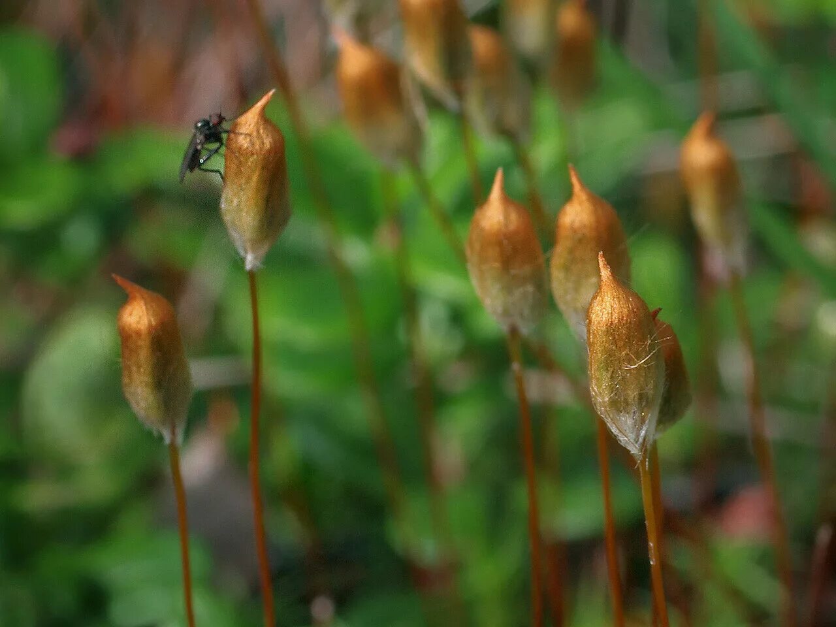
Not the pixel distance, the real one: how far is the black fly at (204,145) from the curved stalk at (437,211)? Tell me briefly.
approx 1.5 centimeters
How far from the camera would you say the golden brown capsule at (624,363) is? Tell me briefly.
About 4.9 centimeters.
